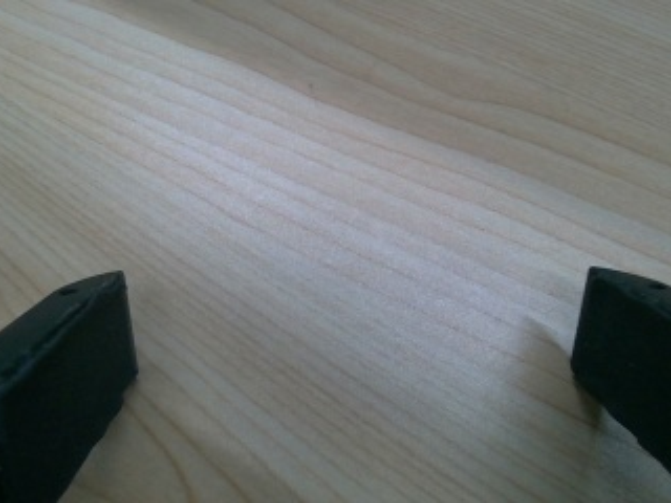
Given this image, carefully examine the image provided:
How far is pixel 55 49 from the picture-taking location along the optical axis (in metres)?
0.14

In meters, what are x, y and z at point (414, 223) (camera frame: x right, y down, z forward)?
(0.019, -0.007, 0.113)

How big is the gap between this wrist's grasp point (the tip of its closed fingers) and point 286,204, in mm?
24

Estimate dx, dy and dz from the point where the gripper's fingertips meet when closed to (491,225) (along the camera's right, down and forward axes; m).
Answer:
(0.035, -0.013, 0.001)

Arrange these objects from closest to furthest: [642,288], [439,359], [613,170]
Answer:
[642,288], [439,359], [613,170]

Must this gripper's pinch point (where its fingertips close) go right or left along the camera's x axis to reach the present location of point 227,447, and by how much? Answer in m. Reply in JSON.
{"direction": "left", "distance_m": 0.025}

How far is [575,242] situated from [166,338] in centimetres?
9.8

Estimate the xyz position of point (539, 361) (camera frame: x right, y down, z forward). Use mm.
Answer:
(43, 23, 99)

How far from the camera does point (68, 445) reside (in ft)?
0.21

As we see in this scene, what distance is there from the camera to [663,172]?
123mm

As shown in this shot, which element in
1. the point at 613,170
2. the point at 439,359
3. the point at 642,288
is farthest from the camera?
the point at 613,170

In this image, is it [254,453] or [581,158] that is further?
[581,158]

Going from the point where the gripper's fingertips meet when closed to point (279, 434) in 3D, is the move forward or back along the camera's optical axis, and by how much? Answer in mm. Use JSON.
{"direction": "back", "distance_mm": 23}

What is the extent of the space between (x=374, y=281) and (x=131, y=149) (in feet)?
0.24

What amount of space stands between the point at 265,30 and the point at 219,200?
0.07 metres

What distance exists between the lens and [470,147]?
12.4cm

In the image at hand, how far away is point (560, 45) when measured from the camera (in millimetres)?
145

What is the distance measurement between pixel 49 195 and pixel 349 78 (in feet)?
0.29

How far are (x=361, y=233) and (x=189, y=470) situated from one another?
0.06 m

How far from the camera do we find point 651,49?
0.476 feet

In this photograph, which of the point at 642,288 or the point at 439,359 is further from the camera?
the point at 439,359

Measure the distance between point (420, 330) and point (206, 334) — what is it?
0.05 meters

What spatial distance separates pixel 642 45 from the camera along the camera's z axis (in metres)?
0.15

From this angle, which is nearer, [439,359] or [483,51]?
[439,359]

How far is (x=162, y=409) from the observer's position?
91mm

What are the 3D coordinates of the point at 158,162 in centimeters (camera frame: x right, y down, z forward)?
(-4.7, -2.4, 11.8)

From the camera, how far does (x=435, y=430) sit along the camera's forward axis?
0.09 m
